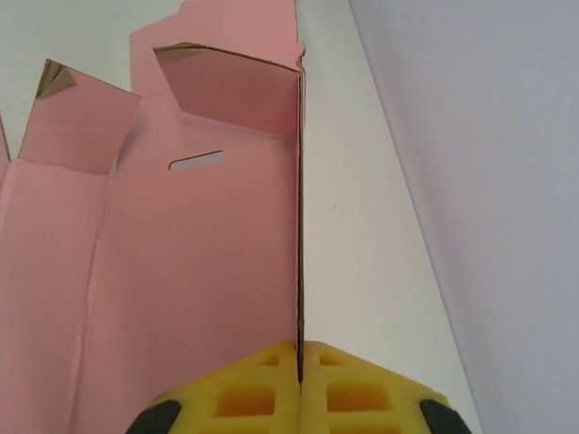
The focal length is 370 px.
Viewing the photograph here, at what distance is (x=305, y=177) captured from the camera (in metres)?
0.305

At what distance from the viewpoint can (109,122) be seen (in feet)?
0.550

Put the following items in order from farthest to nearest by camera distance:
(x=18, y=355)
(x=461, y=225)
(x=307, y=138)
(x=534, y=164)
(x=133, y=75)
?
(x=461, y=225) → (x=534, y=164) → (x=307, y=138) → (x=133, y=75) → (x=18, y=355)

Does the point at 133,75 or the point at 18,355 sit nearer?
the point at 18,355

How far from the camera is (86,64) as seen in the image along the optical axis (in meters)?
0.189

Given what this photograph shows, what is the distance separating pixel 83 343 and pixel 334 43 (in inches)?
14.68

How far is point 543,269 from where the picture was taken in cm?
41.9

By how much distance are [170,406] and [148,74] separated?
0.186 metres

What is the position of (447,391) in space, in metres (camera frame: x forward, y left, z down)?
(0.402, -0.175, 0.193)

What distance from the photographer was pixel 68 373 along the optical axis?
0.145 meters

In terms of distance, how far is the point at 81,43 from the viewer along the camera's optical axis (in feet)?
0.623

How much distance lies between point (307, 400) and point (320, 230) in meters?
0.242

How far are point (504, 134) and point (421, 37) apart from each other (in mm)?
158

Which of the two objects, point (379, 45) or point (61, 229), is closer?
point (61, 229)

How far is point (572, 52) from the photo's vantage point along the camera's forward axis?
0.363 metres

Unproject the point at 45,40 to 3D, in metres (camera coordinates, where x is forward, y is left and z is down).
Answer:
(0.177, 0.116, -0.085)

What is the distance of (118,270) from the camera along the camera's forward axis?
0.161 metres

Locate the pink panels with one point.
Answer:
(181, 265)
